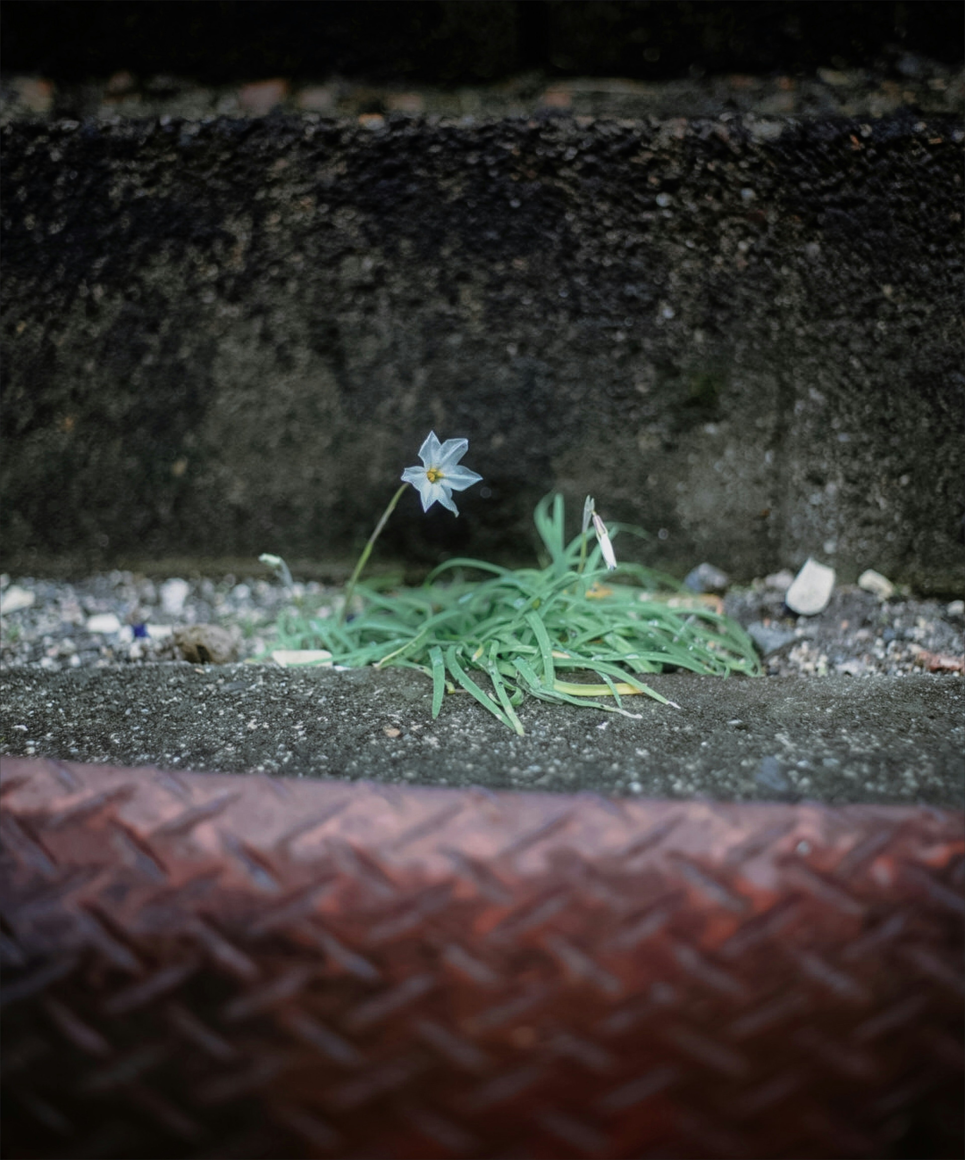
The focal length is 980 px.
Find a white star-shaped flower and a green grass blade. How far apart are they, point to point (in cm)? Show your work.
White star-shaped flower: at (441, 472), depth ≈ 46.6 cm
Green grass blade: at (473, 687), depth ≈ 42.9 cm
Offset across the image ≈ 9.9 cm
Depth offset = 46.6 - 42.9 = 3.7 cm
Straight-line distance = √(offset across the image² + depth offset²) = √(9.9² + 3.7²) = 10.6 cm
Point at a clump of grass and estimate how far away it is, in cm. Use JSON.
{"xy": [530, 631], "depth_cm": 47.9}
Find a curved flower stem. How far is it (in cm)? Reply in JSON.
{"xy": [368, 551], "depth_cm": 48.8}
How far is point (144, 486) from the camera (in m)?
0.580
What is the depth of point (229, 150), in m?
0.526
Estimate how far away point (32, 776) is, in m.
0.349
